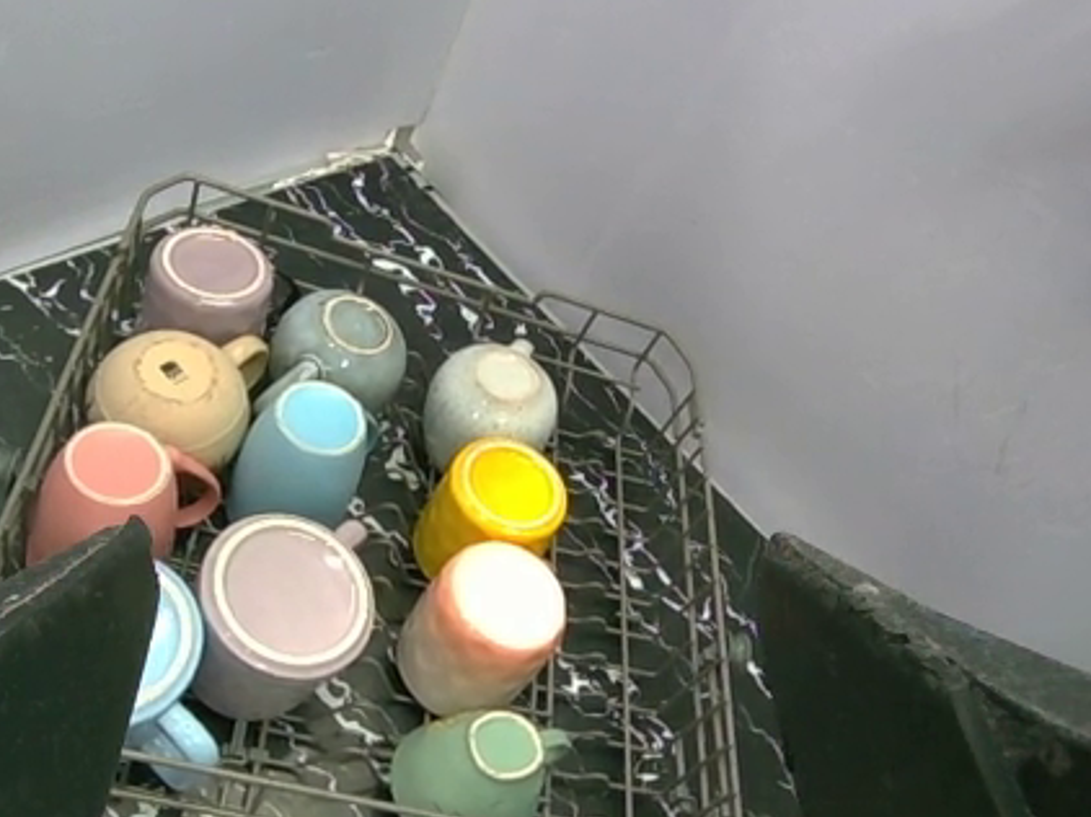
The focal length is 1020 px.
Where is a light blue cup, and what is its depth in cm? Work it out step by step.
Pixel: (301, 464)
Endpoints: (246, 439), (361, 478)
Apparent span = √((361 - 246)² + (478 - 439)²) = 121 px
True span ≈ 7.5 cm
Distance = focal length × true span / apparent span = 1020 × 7.5 / 121 = 63.2 cm
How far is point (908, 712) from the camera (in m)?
0.096
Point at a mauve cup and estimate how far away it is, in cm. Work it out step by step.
Pixel: (208, 288)
Endpoints: (147, 272), (272, 294)
Apparent span = √((272 - 147)² + (294 - 272)²) = 127 px
True span ≈ 8.3 cm
Distance = focal length × true span / apparent span = 1020 × 8.3 / 127 = 66.7 cm
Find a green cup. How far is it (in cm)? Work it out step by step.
Pixel: (476, 766)
Endpoints: (401, 742), (537, 810)
Apparent span = √((537 - 401)² + (810 - 742)²) = 152 px
True span ≈ 8.7 cm
Distance = focal length × true span / apparent span = 1020 × 8.7 / 152 = 58.4 cm
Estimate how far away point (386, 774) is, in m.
0.625
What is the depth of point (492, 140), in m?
0.972
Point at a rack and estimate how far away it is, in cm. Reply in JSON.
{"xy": [639, 810], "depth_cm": 67.0}
